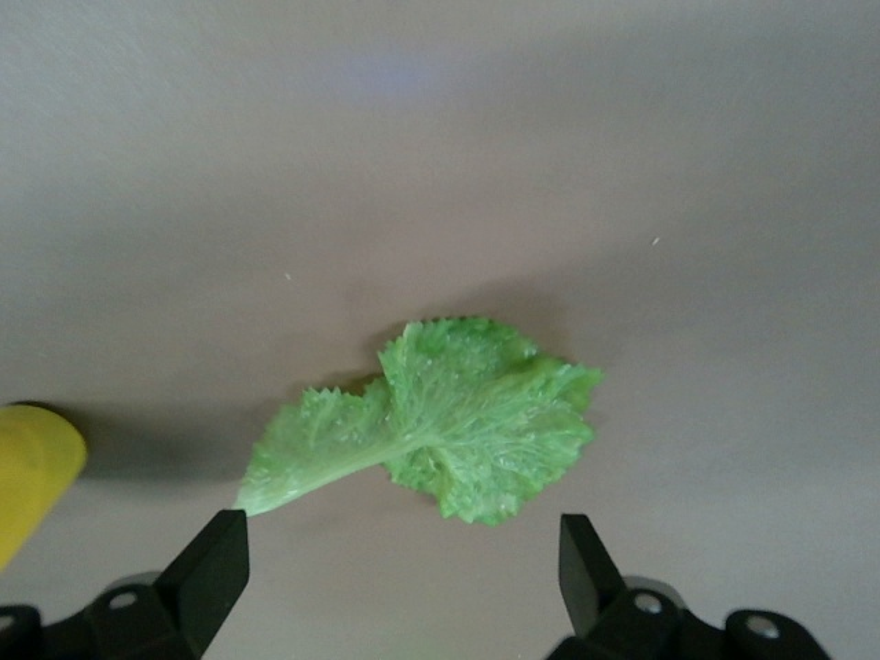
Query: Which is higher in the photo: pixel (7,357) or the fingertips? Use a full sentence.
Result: In the photo, pixel (7,357) appears higher than the fingertips.
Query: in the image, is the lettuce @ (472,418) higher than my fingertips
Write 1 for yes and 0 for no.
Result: 1.
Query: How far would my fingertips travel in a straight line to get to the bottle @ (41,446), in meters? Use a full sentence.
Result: The straight-line distance between the gripper tips and the bottle @ (41,446) is 0.178 meters.
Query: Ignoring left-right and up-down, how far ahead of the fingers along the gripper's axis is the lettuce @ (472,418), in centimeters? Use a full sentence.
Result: The fingertips would draw even with the lettuce @ (472,418) after a forward move of 7.9 centimeters.
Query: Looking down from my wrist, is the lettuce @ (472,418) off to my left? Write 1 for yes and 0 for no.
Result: 0
